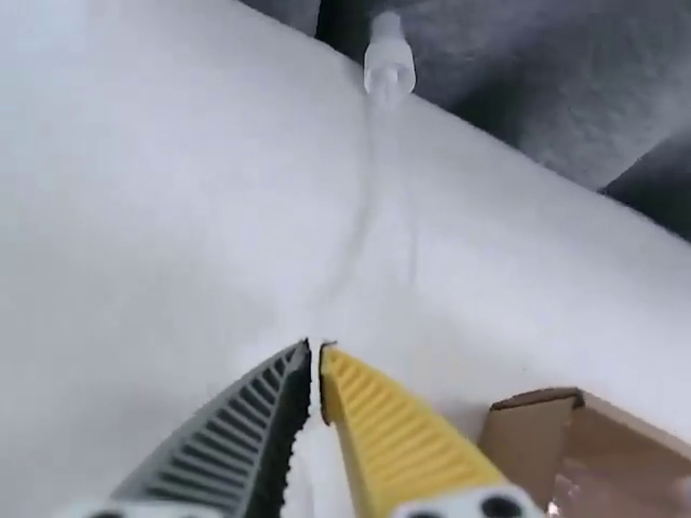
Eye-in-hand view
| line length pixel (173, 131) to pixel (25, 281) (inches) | 3 |
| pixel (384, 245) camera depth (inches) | 8 |
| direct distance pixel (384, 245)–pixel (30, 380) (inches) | 5 |
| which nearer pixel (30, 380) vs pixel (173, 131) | pixel (30, 380) |
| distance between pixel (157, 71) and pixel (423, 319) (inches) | 6 |
